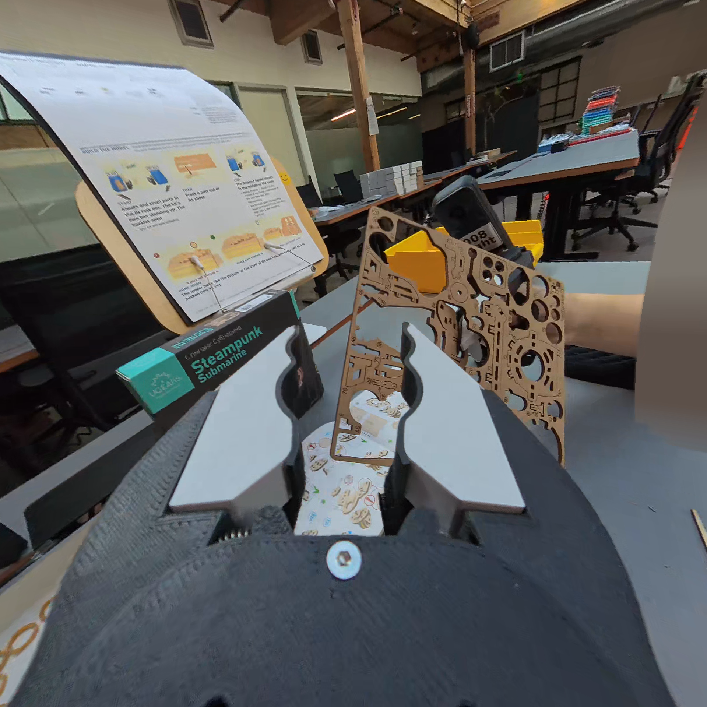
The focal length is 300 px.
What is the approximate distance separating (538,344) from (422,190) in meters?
3.67

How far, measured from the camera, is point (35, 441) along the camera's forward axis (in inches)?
66.11

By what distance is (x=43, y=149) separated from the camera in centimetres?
298.3

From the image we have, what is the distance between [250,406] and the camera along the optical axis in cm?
8.7

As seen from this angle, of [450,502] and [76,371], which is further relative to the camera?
[76,371]

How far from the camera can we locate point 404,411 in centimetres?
38.2

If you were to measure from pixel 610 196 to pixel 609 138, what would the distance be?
430 mm

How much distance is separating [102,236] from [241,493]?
18.11 inches

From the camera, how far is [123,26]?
3.02 meters

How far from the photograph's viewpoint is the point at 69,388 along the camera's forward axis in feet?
3.48

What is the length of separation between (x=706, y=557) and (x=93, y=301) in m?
1.47

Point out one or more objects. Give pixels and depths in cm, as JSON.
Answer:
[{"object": "thin laser-cut brown plywood sheet", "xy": [493, 325], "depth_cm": 22.0}]

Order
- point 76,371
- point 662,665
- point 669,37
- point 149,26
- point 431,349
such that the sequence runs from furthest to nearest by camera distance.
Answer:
point 669,37 > point 149,26 > point 76,371 > point 662,665 > point 431,349

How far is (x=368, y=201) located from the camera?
2885mm

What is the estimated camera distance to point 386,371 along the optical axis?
0.18 meters

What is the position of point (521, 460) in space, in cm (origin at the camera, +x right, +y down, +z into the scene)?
(4.0, 2.6, 7.1)

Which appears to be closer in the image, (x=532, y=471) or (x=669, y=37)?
(x=532, y=471)

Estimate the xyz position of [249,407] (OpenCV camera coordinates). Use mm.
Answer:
(-30, 16, 87)
